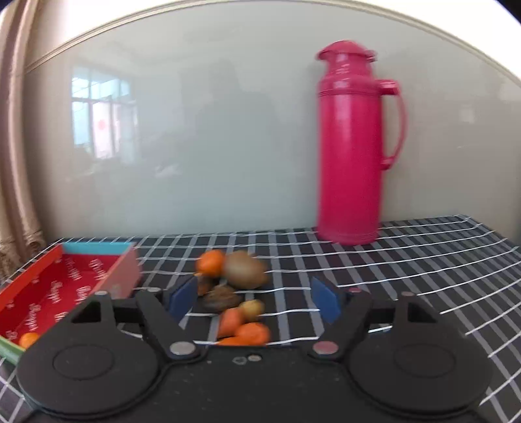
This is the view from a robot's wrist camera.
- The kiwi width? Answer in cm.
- 6 centimeters
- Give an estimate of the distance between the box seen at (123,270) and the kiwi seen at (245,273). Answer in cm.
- 17 centimeters
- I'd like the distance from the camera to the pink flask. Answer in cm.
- 38 centimeters
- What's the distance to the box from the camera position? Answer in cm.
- 29 centimeters
